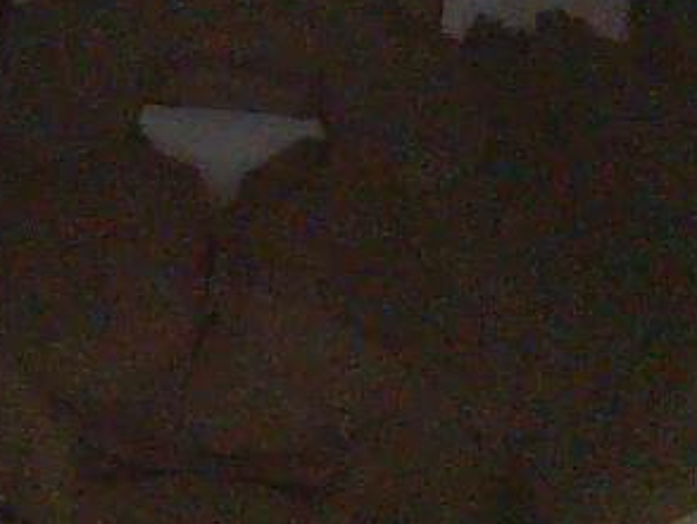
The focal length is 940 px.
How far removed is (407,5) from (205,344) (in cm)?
4.2

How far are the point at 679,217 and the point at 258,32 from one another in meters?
0.05

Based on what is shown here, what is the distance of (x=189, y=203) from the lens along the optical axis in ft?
0.34

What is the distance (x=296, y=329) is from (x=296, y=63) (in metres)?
0.03

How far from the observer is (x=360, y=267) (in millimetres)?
102

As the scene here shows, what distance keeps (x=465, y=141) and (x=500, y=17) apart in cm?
1.3

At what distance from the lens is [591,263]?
90mm

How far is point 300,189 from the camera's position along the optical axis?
0.11 m

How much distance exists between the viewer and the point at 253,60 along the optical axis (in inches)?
4.08

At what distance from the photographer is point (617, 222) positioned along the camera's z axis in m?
0.09

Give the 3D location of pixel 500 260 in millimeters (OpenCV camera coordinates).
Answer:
(15, 0, 98)

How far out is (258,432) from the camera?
3.63 inches

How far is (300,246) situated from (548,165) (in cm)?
2.6

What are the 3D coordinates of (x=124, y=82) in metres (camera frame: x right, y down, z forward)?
(-0.025, -0.020, 0.102)

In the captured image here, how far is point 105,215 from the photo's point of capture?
9.9 cm

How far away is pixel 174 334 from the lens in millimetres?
95

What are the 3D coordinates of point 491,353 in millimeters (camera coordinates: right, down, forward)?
(14, 9, 96)
